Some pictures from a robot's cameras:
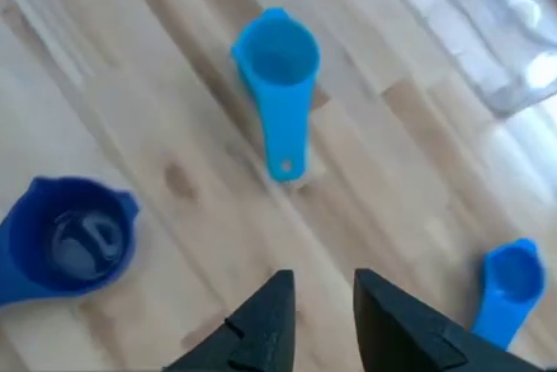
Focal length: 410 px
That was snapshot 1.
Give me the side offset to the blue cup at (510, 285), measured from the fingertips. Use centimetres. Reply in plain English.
For the blue cup at (510, 285): 17.7 centimetres right.
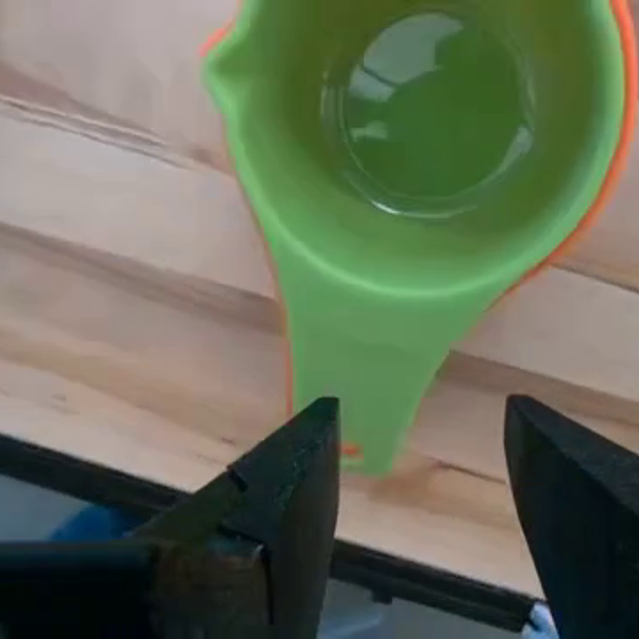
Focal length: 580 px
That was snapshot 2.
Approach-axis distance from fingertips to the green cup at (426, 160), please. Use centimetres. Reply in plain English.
About 8.2 centimetres along the axis.
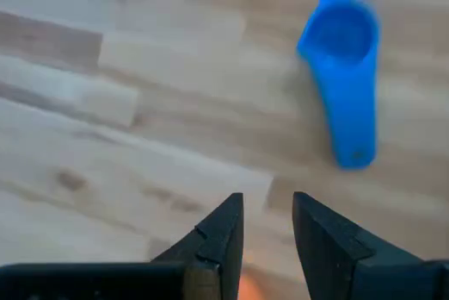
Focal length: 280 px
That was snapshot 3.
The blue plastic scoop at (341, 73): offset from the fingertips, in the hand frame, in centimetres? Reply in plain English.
Estimate: 6.4 centimetres right, 4.0 centimetres up and 12.6 centimetres forward.
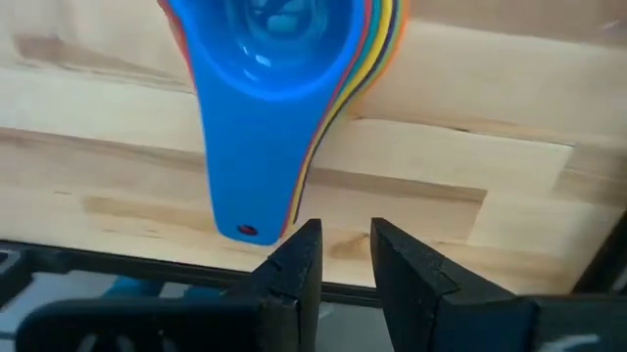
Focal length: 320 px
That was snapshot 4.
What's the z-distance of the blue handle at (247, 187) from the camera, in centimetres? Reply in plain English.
About 12.9 centimetres.
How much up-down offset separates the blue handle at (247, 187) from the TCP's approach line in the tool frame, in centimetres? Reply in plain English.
Offset is 0.7 centimetres up.
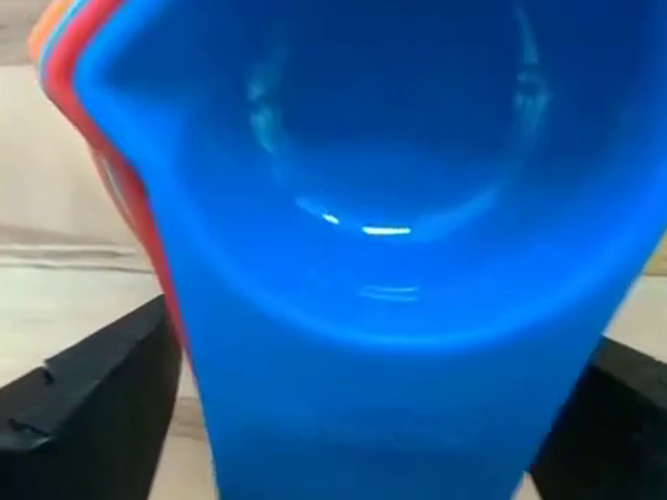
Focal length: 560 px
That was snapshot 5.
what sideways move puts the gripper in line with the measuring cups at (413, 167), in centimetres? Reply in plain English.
Estimate: 0.9 centimetres right.
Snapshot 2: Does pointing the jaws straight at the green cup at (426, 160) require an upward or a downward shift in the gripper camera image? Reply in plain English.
It has to go up to point at the green cup at (426, 160).
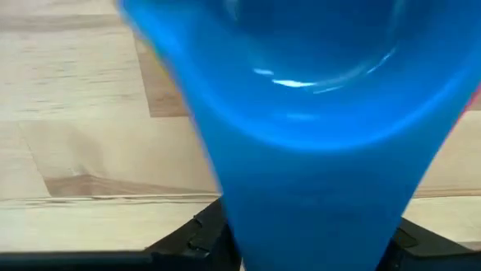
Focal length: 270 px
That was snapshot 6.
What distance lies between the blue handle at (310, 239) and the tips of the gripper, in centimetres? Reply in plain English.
My estimate: 4.3 centimetres.
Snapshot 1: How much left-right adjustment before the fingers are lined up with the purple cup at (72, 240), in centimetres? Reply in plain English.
Best guess: 16.4 centimetres left.
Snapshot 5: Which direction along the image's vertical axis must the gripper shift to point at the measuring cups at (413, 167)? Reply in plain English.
Up, in the camera frame.
